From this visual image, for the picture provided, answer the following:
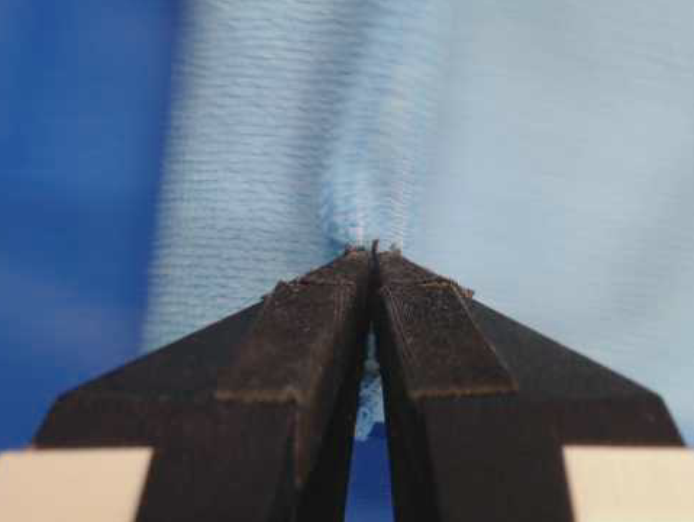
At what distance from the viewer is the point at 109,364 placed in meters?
0.182

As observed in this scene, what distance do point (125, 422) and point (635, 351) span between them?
0.407 ft

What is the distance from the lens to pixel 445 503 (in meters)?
0.079

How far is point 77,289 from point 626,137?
113 mm

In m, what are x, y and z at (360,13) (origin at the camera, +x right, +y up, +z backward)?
(0.002, 0.047, -0.174)

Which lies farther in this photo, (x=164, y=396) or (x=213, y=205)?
(x=213, y=205)

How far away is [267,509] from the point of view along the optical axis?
75mm

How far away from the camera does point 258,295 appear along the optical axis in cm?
17.5

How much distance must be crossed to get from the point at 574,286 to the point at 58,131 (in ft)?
0.354

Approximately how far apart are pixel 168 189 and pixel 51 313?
3.5 cm

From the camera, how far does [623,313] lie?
0.607 ft

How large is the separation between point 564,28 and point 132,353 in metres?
0.106

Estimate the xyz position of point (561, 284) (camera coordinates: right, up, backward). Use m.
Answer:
(0.043, -0.005, -0.185)

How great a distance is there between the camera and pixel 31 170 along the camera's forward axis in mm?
186

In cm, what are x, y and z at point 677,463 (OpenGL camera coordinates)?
(2.7, -1.7, -7.6)

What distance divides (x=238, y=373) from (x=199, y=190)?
0.268 ft

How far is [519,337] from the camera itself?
114 mm

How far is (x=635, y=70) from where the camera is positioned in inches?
7.13

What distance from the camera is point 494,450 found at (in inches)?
3.48

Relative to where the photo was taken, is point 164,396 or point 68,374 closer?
point 164,396
